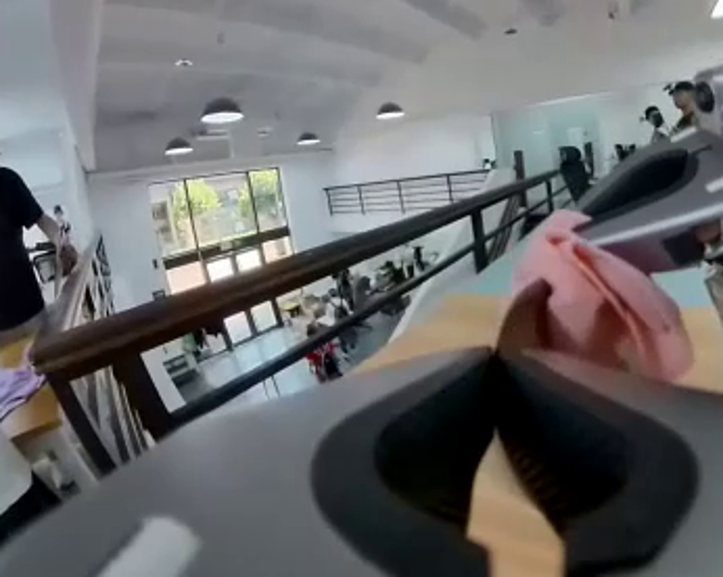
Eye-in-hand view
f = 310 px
**Question:** Please tell me the depth of the point at (322, 312) as seen from the camera.
**Answer:** 873 centimeters, roughly.

**Question:** Please tell me the depth of the point at (293, 283) as seen from the camera.
**Answer:** 89 centimeters, roughly.

**Question:** Please tell me the depth of the point at (375, 32) as seen from the camera.
**Answer:** 466 centimeters, roughly.

**Question:** Please tell me the depth of the point at (320, 226) as seen from the camera.
**Answer:** 872 centimeters, roughly.

**Question:** Please tell me the depth of the point at (301, 151) as seen from the camera.
**Answer:** 790 centimeters, roughly.

**Question:** Please tell me the depth of the point at (377, 34) as seen from the camera.
**Answer:** 471 centimeters, roughly.

**Question:** Camera distance of the point at (218, 289)?
**Answer:** I'd say 77 centimeters.

